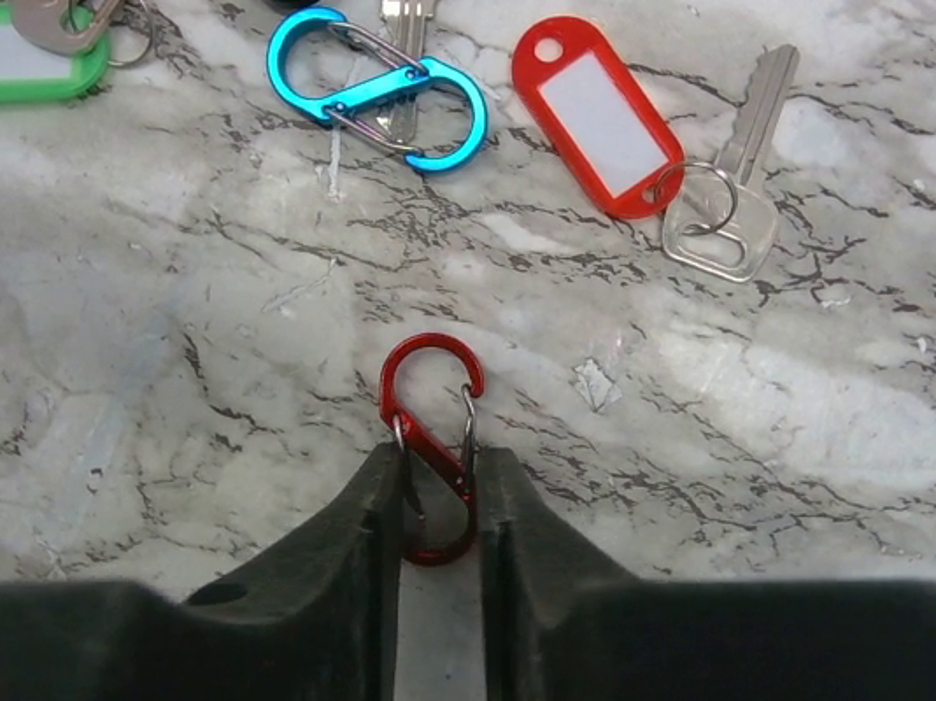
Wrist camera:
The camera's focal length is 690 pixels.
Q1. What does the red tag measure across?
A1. 22 millimetres

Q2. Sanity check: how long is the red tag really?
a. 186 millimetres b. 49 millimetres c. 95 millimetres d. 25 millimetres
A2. b. 49 millimetres

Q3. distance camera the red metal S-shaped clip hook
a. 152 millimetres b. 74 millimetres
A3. a. 152 millimetres

